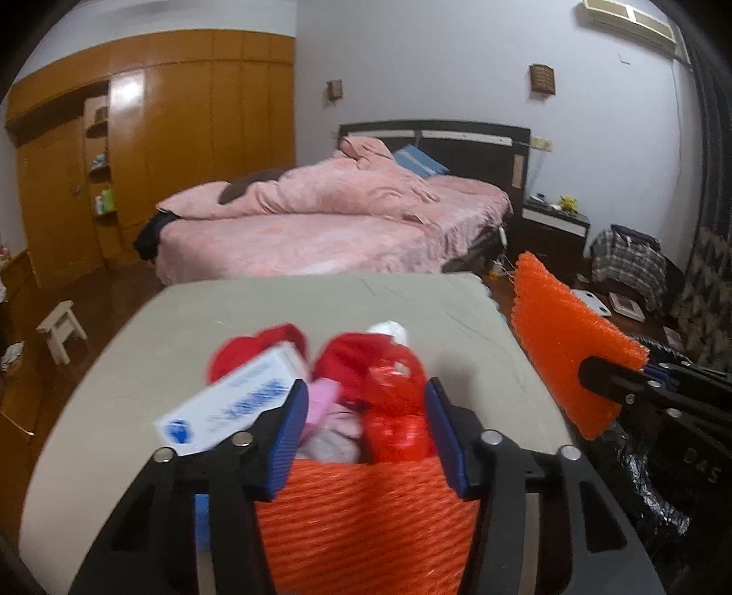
From the lens, the spot at pixel (345, 217) is about 39.4 inches away.
Relative to the camera, the spot at pixel (465, 185) sits at a depth of 68.5 inches.
The 3D distance between the spot at pixel (465, 185) and the spot at pixel (228, 150) comes to 98.6 inches.
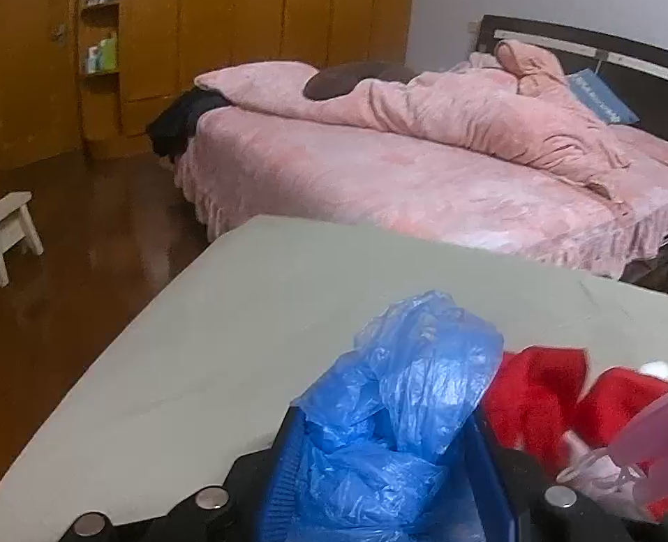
From the lens, the spot at pixel (140, 536) is about 2.6 inches away.
Relative to the camera, the spot at pixel (231, 116) sits at a depth of 51.8 inches.
The 3D distance between the spot at pixel (140, 536) and the spot at pixel (161, 62) comes to 118.5 inches.
